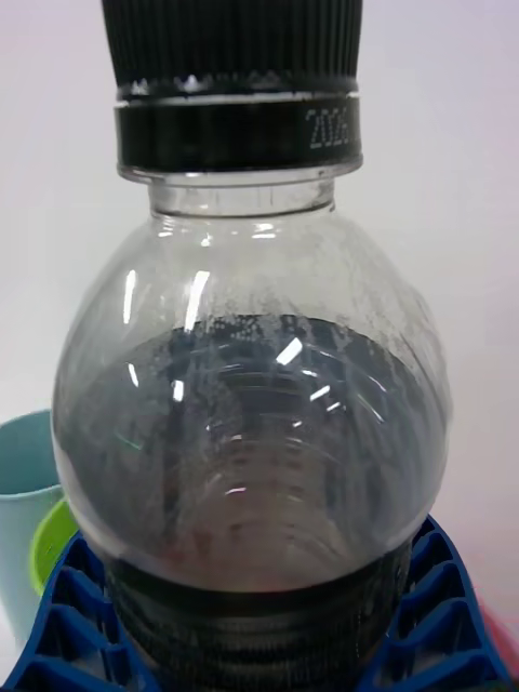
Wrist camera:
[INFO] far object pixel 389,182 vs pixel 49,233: pixel 49,233
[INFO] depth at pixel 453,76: 12.8 in
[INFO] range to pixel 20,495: 14.0 in
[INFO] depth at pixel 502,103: 12.6 in
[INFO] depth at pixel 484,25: 12.3 in
